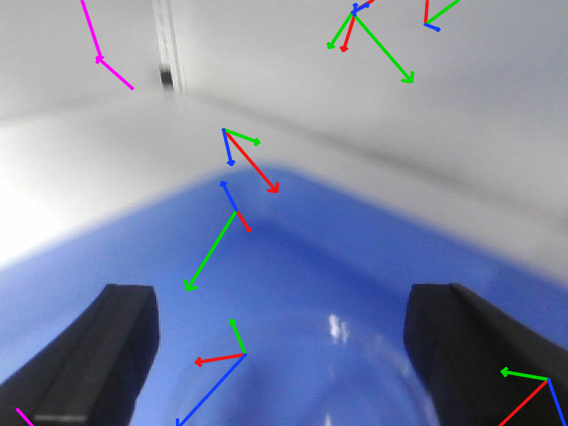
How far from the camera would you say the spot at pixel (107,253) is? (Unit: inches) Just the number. 9.1
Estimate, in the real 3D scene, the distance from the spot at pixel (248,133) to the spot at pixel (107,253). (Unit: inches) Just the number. 10.1
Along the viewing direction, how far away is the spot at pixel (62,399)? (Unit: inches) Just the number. 2.7
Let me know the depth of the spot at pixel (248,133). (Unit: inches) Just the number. 18.2
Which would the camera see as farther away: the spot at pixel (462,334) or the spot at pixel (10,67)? spot at pixel (10,67)
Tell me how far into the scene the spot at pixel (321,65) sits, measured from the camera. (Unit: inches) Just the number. 15.7
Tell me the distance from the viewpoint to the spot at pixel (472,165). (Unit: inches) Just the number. 13.0
